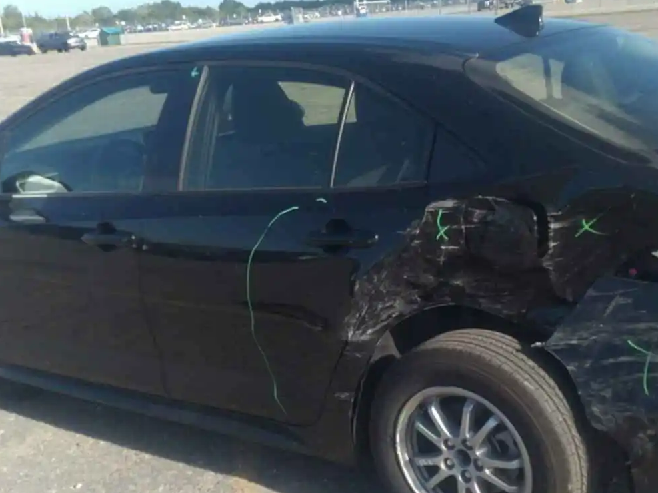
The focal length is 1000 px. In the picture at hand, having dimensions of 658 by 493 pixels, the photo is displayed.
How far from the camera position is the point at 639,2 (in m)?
53.7

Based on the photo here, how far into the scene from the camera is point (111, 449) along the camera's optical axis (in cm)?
447

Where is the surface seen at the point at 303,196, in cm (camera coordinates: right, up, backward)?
(-9, 18, -358)

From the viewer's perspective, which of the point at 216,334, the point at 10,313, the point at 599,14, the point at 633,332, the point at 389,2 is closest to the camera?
the point at 633,332

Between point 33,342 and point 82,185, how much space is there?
2.62 feet

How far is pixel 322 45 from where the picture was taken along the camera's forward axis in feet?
12.5

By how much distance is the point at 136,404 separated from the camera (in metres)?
4.22

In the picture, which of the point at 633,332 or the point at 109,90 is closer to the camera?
the point at 633,332

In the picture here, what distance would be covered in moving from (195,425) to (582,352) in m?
1.69

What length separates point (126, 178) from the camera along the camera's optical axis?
13.7 ft

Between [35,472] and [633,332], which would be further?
[35,472]

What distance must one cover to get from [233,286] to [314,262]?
0.40 metres

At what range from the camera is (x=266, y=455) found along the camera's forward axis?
169 inches

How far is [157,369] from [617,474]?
190cm

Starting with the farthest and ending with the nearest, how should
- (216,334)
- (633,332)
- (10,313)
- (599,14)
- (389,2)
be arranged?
(599,14)
(389,2)
(10,313)
(216,334)
(633,332)

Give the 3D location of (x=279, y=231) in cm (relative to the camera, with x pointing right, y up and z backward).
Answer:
(-17, 5, -358)

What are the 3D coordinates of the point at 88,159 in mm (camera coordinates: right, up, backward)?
(-1063, 383, -4487)

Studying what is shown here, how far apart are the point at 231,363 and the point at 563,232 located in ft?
4.76

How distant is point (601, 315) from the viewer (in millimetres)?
2928

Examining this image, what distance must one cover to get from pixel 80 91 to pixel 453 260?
2075 mm

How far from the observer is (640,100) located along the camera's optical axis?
3.48 m

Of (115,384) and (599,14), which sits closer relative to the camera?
(115,384)

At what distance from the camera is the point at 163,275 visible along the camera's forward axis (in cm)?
393
